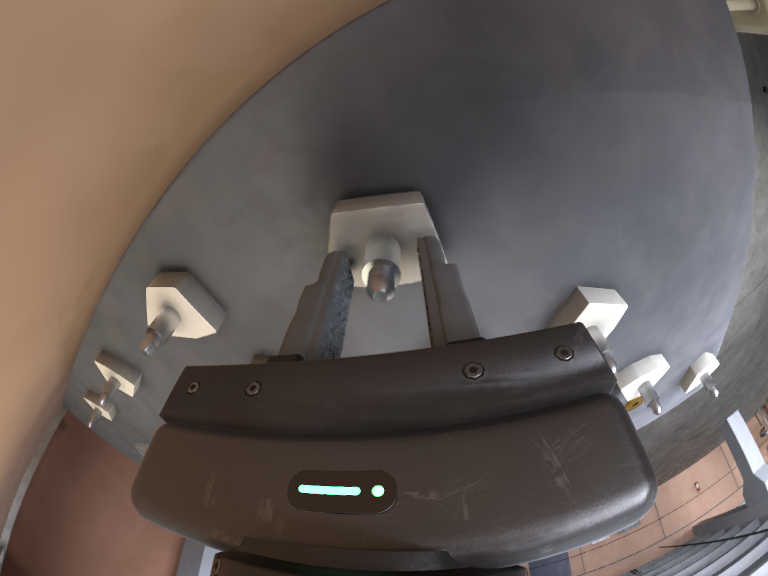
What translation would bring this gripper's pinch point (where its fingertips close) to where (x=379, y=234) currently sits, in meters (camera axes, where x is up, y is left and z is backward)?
(0.013, 0.002, 0.000)

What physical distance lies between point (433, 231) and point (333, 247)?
0.05m

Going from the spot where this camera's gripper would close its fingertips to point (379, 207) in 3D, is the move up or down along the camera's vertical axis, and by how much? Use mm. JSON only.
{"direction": "up", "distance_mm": 26}

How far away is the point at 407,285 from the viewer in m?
0.20

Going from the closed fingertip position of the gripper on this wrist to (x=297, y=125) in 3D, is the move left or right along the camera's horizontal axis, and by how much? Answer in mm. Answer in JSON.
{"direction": "left", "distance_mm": 46}

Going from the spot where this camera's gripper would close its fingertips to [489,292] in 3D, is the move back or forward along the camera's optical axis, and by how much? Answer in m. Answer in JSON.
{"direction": "forward", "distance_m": 0.046}

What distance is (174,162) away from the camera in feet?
0.84

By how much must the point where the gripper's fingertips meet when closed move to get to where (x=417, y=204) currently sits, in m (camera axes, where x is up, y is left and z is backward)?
(0.027, -0.016, 0.009)

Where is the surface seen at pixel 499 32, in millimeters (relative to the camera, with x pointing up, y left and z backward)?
(130, -59, -106)

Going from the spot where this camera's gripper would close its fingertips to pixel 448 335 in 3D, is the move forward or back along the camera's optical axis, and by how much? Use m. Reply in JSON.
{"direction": "back", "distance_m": 0.067}

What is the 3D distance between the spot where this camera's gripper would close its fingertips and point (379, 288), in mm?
33

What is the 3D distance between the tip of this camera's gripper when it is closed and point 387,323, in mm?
75

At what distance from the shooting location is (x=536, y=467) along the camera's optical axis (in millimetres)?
38

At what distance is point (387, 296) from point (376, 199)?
6.0 centimetres

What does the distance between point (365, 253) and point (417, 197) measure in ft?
0.13

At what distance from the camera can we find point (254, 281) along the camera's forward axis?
0.20m

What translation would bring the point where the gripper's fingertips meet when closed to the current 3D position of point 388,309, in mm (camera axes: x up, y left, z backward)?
(-29, -3, -56)

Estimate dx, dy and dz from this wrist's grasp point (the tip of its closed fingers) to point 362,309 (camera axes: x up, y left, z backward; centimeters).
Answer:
(-2.9, 1.5, -5.7)

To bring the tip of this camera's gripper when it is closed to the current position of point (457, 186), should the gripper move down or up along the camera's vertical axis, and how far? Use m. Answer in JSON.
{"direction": "up", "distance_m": 0.043}

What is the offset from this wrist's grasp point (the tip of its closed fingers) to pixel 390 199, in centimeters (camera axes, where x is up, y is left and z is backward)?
(3.2, -0.3, 0.0)
